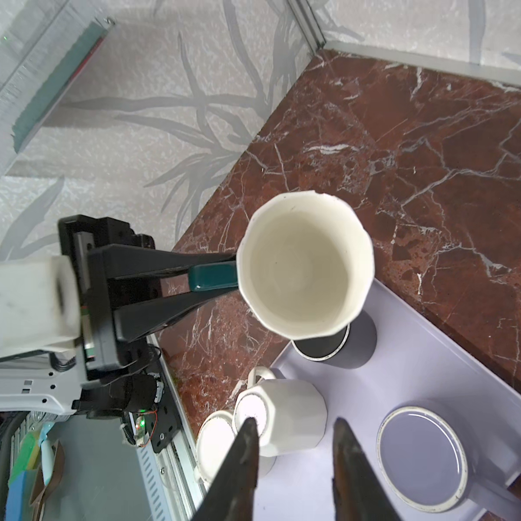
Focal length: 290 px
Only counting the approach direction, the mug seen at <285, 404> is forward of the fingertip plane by 17 cm.
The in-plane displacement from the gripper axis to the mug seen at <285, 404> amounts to 1 cm left and 19 cm down.
